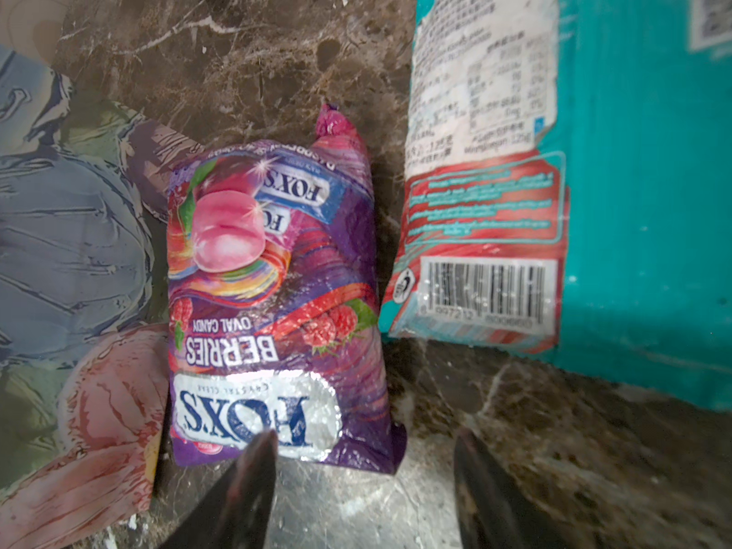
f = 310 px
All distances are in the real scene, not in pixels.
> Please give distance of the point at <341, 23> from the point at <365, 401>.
Roughly 17.5 cm.
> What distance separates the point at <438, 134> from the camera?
Roughly 9.4 cm.
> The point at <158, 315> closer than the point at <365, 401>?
No.
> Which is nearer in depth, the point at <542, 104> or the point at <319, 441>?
The point at <542, 104>.
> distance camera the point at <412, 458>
Roughly 11.8 cm.
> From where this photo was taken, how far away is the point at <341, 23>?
Roughly 16.1 cm.
